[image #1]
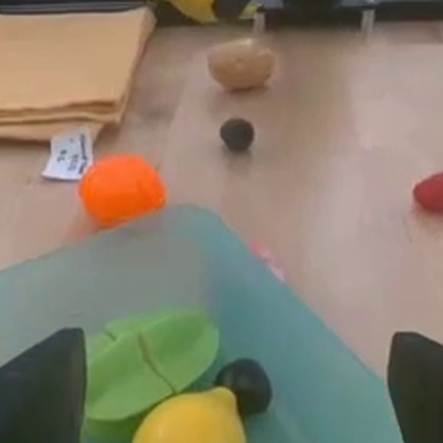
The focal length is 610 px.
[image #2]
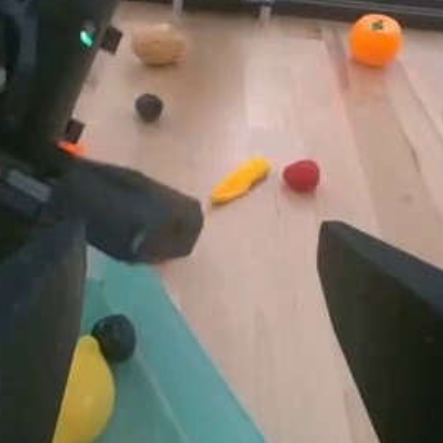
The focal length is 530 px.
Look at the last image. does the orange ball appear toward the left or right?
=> right
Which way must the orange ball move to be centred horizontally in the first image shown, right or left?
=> right
